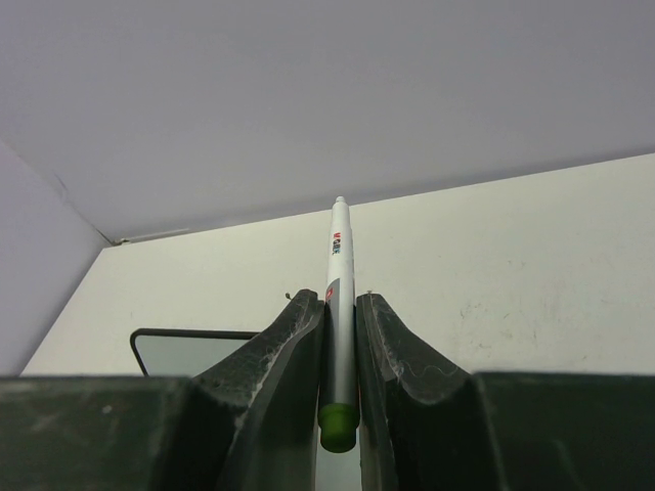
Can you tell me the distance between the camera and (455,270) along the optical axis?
1.945ft

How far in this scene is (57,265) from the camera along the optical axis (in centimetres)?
89.7

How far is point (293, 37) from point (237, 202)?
343 millimetres

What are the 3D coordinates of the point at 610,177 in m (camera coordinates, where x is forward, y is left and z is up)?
(0.601, -0.398, 0.096)

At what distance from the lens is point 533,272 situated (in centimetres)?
54.7

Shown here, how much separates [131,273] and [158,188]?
17.7 cm

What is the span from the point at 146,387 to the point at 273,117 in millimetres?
683

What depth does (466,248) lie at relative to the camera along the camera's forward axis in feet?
2.010

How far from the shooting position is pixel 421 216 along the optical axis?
690mm

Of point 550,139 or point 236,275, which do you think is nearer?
point 550,139

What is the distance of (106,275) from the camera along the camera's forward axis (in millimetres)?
913

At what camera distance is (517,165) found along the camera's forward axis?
66.3cm

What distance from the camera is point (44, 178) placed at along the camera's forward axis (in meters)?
0.884

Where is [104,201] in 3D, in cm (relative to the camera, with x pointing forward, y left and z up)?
(90.6, 44.5, 8.9)

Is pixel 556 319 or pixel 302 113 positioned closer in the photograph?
pixel 556 319

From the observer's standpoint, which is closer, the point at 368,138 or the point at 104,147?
the point at 368,138

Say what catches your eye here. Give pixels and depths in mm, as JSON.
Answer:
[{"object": "marker", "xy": [338, 246], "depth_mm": 172}]

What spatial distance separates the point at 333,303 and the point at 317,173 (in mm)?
625
